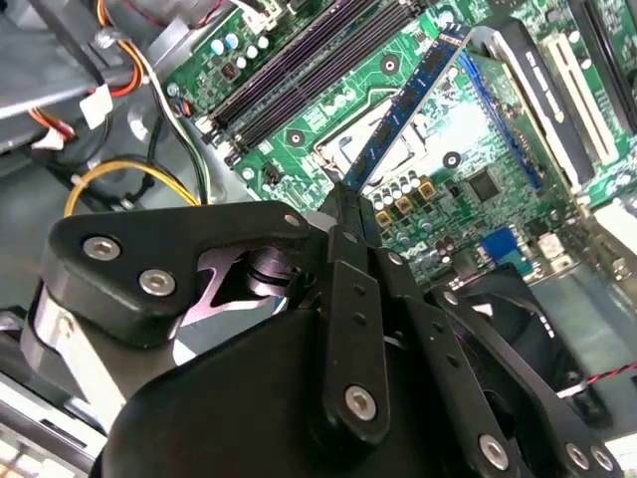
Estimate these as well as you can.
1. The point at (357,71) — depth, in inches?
9.5
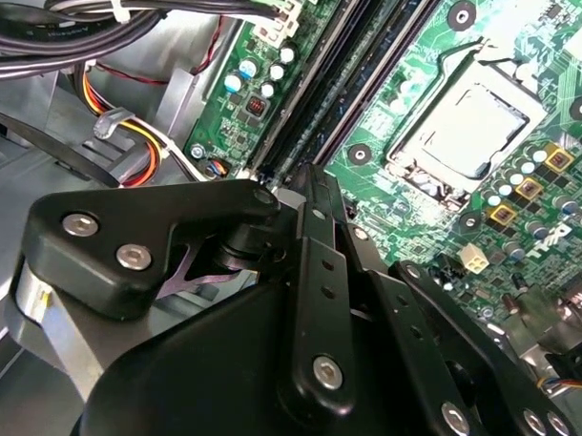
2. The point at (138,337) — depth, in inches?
2.7
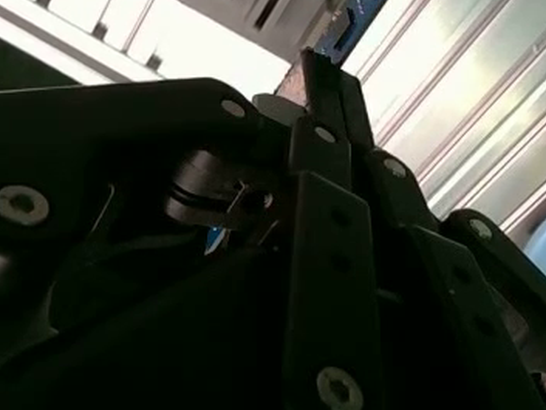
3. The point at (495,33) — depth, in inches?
14.5
